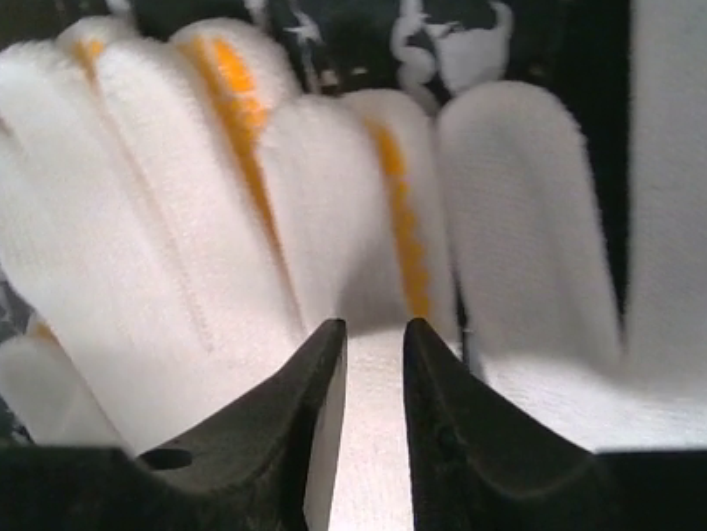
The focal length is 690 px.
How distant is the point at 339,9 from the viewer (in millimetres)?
131

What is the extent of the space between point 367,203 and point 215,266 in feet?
0.15

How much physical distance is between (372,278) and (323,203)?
19mm

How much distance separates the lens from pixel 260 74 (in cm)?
13.7

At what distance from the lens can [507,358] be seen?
145 mm

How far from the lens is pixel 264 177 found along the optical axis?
141mm

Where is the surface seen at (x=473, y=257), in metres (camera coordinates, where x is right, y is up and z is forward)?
(0.024, 0.002, 0.138)

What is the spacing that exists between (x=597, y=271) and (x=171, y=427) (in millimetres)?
127

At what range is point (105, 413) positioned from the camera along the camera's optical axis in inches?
8.27

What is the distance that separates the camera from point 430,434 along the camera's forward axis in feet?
0.30

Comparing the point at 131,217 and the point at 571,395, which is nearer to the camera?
the point at 571,395

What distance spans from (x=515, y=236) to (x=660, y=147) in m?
0.03

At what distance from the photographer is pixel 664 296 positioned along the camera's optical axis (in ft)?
0.41

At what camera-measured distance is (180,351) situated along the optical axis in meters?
0.18

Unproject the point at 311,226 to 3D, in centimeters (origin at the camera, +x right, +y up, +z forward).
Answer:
(-0.8, 0.8, 14.2)

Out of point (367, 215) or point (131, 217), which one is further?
point (131, 217)

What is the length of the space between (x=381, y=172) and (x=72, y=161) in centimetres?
8.0

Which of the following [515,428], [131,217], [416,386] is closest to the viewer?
[515,428]

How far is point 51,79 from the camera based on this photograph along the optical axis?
0.508 ft

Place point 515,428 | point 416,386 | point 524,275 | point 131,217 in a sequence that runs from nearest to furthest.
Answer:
point 515,428, point 416,386, point 524,275, point 131,217

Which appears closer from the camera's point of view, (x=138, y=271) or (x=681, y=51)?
(x=681, y=51)

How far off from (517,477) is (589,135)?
0.246 ft

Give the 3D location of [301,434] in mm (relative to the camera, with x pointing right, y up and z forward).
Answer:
(-7, -22, 89)
